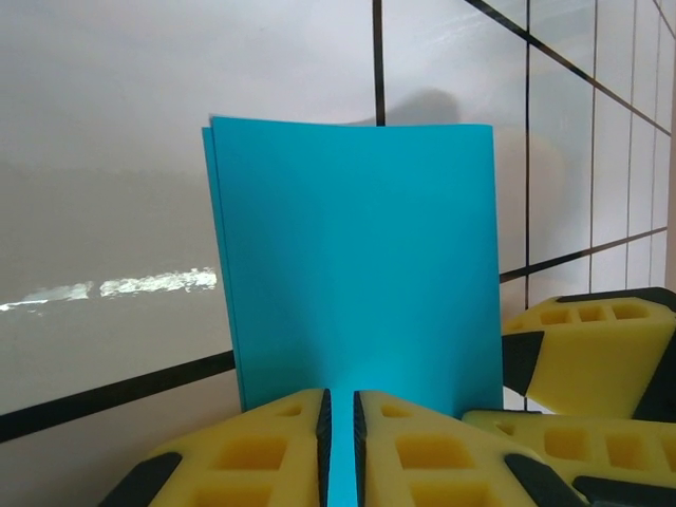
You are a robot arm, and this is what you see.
**Would you say the point at (549, 315) or the point at (138, 163) is farther from the camera?**
The point at (549, 315) is further.

**Estimate how far from the lens the point at (477, 157) is.**
Roughly 12.1cm.

**How far is the point at (172, 181) from where the picture was taken?**
Maybe 7.4cm.

**Compute the depth of the point at (111, 82) in camera coordinates.**
It's about 6.6cm away.

**What distance is the point at (54, 254) from the camera at?**
Around 6.2cm.

**Need depth of the point at (198, 338) from the camera.**
Roughly 7.8cm.

